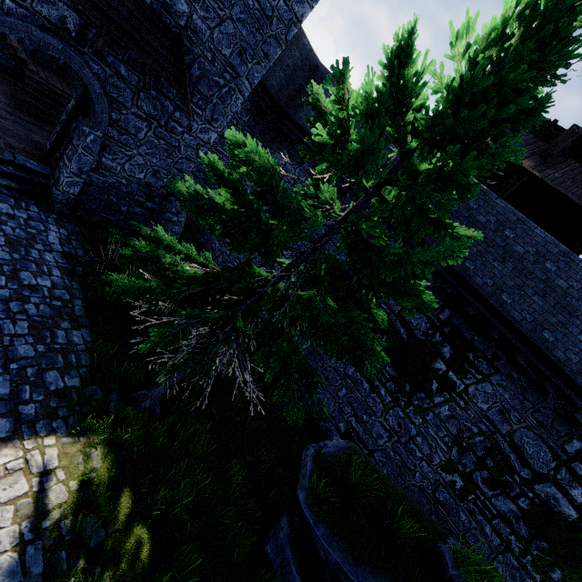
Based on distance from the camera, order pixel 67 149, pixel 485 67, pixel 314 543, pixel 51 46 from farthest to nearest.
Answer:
pixel 67 149
pixel 51 46
pixel 314 543
pixel 485 67

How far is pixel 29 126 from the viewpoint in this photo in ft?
34.6

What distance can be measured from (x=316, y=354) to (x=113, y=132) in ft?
35.3

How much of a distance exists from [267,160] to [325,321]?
2.12 metres

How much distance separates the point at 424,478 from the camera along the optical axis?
10242 mm

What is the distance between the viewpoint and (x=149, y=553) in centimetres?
489

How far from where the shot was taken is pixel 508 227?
9.49 m

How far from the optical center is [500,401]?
31.1 feet

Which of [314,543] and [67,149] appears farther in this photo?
[67,149]

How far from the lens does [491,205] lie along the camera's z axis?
32.1ft

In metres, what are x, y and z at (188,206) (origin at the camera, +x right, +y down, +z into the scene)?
(-1.27, -1.04, 3.60)

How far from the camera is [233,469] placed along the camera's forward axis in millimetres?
7047

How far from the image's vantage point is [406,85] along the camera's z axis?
3924 mm

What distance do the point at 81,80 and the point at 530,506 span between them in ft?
60.4

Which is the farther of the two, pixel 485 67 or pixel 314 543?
pixel 314 543

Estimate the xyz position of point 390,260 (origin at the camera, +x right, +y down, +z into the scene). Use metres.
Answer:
(1.31, -0.40, 3.84)

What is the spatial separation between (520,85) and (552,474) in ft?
35.4

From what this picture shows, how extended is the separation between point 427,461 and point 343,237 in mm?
9234

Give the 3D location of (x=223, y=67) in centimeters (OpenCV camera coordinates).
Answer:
(-217, -716, 933)

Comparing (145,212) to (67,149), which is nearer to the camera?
(67,149)

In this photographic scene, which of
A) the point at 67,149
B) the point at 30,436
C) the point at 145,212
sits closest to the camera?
the point at 30,436

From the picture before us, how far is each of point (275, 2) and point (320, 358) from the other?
12.4m

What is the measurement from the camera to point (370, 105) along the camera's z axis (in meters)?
3.16
